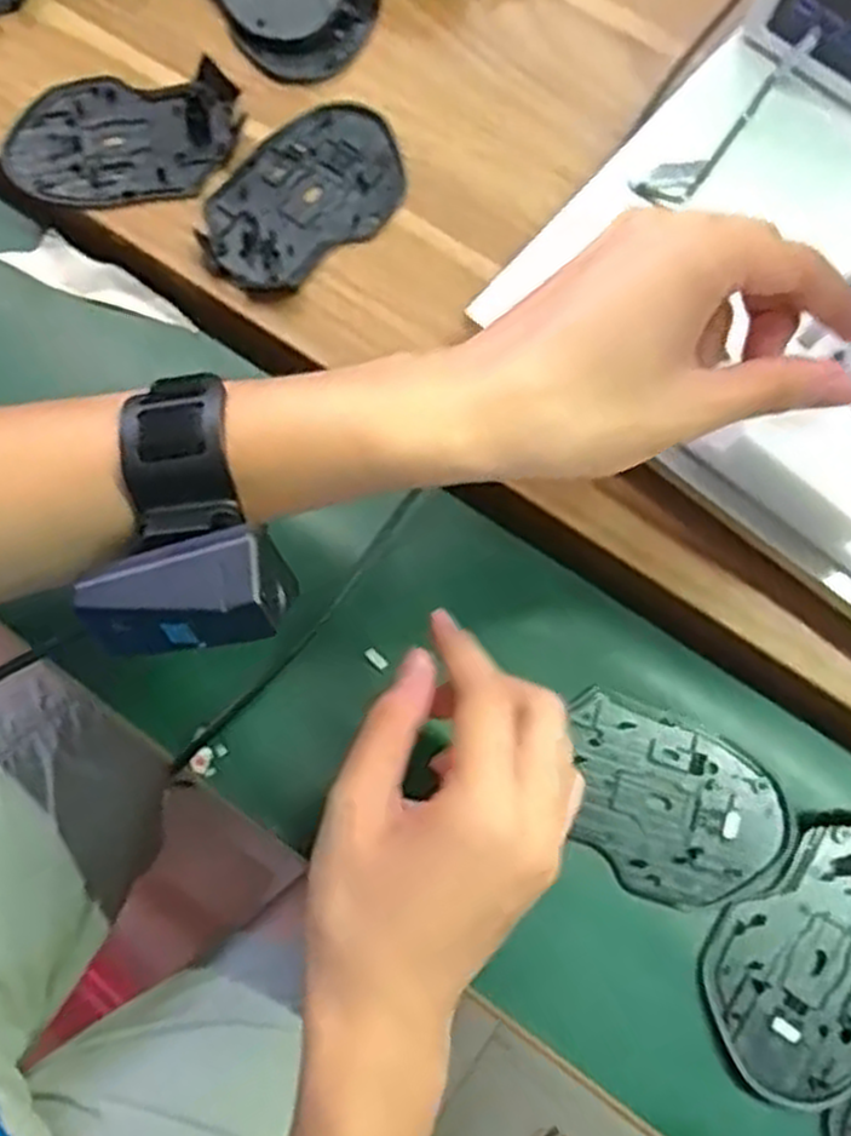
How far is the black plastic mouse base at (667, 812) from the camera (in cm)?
40.2
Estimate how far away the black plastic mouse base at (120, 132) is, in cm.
46.9
